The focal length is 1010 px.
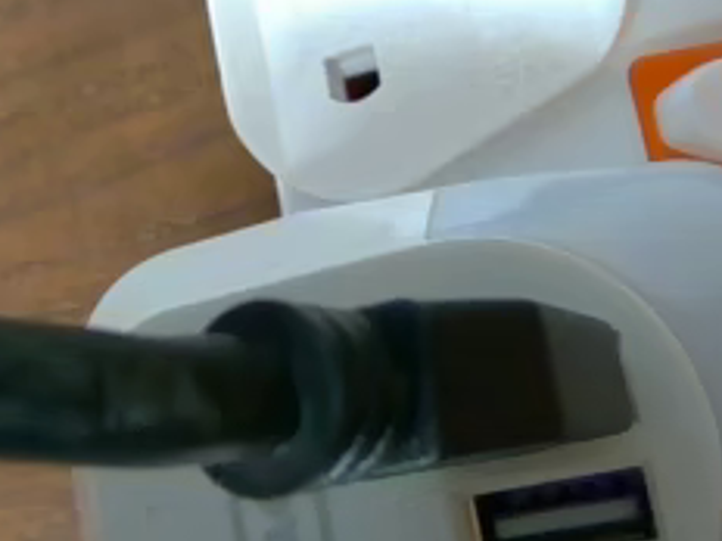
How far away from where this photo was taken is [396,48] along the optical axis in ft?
0.372

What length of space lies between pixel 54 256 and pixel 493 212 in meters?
0.100

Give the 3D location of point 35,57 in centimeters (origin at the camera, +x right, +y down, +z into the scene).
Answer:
(-5.4, -3.5, 16.6)

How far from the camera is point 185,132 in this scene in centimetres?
15.6

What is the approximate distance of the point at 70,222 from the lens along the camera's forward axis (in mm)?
161

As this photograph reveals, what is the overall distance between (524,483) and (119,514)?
3.5cm

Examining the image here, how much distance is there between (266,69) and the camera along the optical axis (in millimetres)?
117

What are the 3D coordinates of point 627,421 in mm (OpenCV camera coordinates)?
(18, 10, 70)

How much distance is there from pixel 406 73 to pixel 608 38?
22 mm

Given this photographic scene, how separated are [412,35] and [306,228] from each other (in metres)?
0.036

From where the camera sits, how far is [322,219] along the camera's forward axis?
8.6 centimetres

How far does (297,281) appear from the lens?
0.082m

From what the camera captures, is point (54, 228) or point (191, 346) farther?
point (54, 228)

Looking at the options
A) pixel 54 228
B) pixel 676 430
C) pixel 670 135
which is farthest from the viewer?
pixel 54 228

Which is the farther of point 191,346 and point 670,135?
point 670,135

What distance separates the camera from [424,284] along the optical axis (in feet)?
0.251

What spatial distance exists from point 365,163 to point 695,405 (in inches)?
2.07

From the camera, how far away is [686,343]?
0.237 feet

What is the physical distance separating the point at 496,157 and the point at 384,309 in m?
0.064

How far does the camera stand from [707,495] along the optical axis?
71 millimetres

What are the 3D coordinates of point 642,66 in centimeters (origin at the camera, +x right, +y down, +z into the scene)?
(3.0, -2.2, 10.6)

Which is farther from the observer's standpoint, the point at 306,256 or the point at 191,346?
the point at 306,256

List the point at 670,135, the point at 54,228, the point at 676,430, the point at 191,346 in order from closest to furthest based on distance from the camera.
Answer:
the point at 191,346, the point at 676,430, the point at 670,135, the point at 54,228
